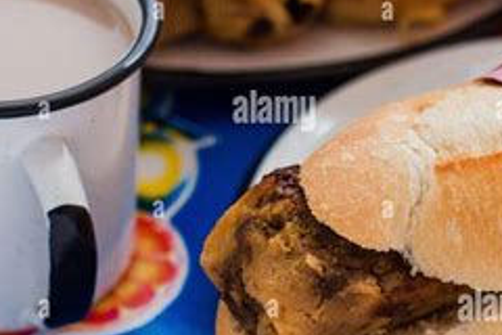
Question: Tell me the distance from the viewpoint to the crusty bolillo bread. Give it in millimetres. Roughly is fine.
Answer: 581

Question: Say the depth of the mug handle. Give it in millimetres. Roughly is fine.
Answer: 583

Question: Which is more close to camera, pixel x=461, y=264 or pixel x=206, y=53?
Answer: pixel x=461, y=264

